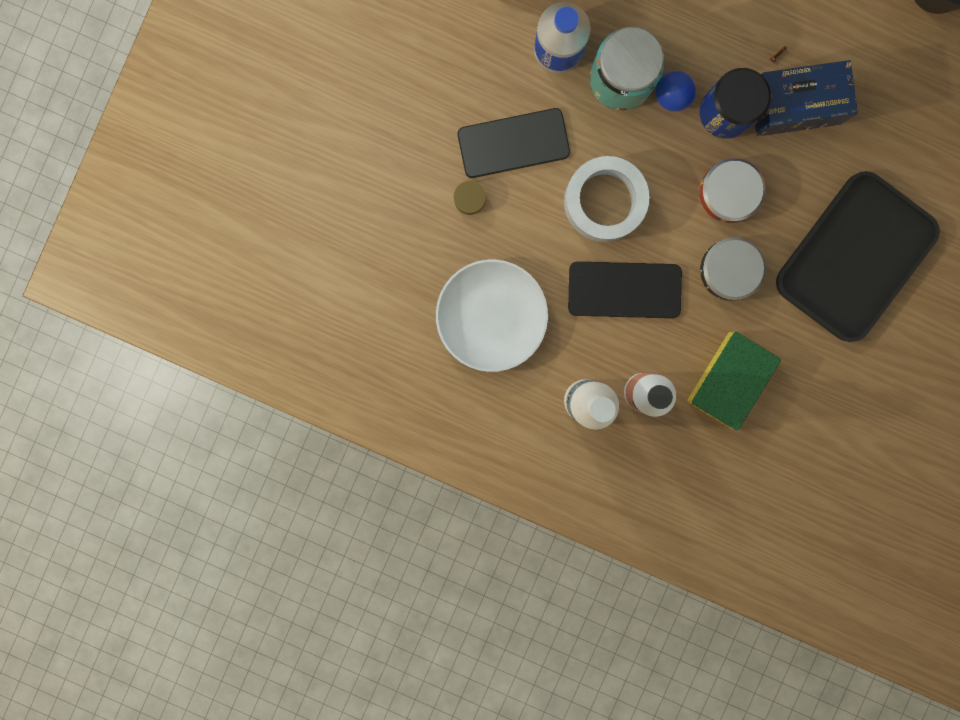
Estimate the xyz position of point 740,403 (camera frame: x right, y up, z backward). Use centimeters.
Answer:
(35.2, -5.9, -161.5)

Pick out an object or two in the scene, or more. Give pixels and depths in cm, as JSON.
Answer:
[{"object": "bottle", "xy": [650, 394], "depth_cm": 149.7}, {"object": "box", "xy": [808, 98], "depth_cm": 157.1}]

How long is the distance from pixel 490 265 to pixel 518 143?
17.4cm

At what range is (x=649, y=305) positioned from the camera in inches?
64.73

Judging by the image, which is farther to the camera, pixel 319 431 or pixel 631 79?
pixel 319 431

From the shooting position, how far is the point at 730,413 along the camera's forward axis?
5.298ft

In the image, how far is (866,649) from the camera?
1.66m

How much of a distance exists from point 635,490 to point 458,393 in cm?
28.0

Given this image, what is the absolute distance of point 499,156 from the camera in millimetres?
1642

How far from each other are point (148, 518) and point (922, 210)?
5.221ft

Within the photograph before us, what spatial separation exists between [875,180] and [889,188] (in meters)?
0.02

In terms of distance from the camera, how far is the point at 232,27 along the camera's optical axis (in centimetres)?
164.8

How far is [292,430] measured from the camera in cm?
242.1

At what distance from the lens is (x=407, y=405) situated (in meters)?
1.65

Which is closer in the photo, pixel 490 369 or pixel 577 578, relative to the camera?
pixel 490 369

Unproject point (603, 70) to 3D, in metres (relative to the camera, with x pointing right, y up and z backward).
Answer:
(0.158, 0.371, -1.531)

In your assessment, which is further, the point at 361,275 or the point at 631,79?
the point at 361,275

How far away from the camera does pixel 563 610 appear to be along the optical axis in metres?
2.43
